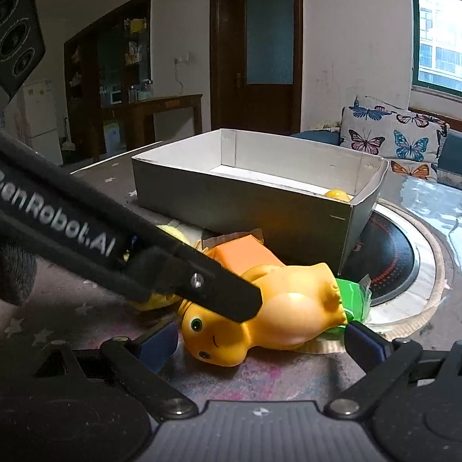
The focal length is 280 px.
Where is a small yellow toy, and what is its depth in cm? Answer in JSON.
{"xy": [304, 299], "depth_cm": 14.5}
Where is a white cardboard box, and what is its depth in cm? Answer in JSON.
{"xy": [223, 180], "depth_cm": 26.5}
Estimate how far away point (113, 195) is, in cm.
42.0
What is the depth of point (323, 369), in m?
0.167
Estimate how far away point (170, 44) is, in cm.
217.6
